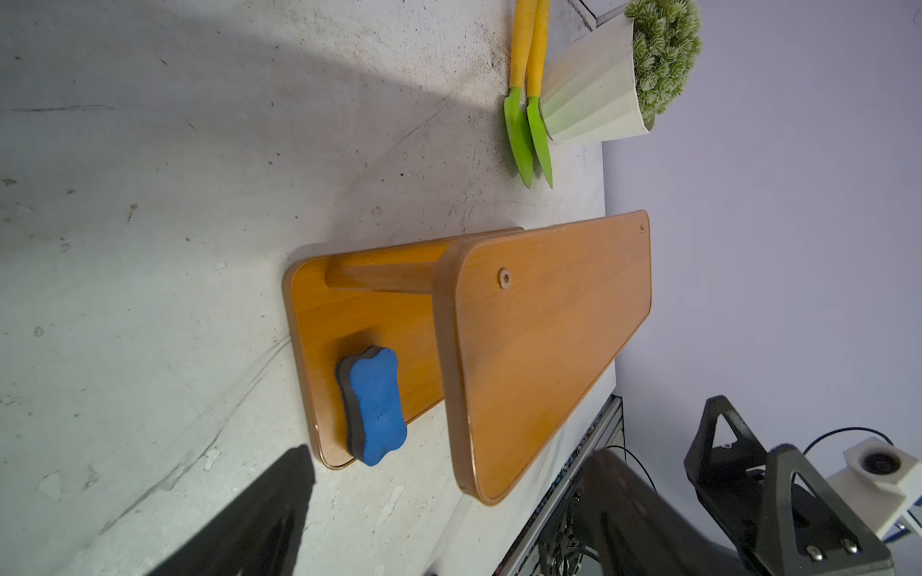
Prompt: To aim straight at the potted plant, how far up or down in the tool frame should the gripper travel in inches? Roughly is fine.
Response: up by 5

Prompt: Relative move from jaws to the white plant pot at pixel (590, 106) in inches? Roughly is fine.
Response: right by 7, up by 4 and forward by 15

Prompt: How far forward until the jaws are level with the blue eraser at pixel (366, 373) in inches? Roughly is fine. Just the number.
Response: 4

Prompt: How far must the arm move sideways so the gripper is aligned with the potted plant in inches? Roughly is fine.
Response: right by 7

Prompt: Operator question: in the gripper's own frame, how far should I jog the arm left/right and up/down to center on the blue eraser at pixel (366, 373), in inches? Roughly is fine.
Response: left by 2 and down by 2

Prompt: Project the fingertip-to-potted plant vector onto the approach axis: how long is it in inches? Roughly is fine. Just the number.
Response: 15

